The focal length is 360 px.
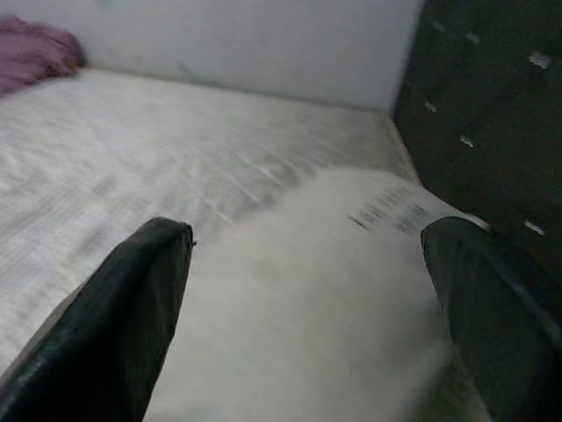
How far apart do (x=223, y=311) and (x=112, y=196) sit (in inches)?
19.63

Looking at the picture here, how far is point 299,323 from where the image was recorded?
325mm

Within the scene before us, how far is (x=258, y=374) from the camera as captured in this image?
29.0cm

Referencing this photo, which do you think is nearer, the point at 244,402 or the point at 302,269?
the point at 244,402

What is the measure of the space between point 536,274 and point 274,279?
0.309 m

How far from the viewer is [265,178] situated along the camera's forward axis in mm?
854

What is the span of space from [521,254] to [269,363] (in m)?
0.259

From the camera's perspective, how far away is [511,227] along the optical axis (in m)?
0.520

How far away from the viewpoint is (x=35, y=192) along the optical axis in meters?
0.707

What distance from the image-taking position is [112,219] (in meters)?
0.665

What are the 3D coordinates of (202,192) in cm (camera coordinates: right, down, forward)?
(-17.3, -3.2, 77.4)

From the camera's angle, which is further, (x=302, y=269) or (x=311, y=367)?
(x=302, y=269)

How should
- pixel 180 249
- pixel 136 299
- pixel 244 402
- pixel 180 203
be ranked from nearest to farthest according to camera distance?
pixel 136 299 → pixel 180 249 → pixel 244 402 → pixel 180 203

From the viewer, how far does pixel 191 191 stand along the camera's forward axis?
2.543 ft

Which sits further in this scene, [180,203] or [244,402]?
[180,203]

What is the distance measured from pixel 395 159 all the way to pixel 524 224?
55.3 centimetres

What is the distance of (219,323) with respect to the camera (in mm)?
329

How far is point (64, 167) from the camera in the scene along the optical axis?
0.796m

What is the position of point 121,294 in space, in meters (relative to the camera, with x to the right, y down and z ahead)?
(-0.028, 0.015, 0.062)

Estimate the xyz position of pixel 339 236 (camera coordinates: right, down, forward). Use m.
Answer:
(0.068, 0.034, 0.428)

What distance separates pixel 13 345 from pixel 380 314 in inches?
17.37

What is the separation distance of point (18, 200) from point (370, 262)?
66.7cm

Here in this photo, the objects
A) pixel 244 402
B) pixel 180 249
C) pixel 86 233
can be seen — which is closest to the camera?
pixel 180 249
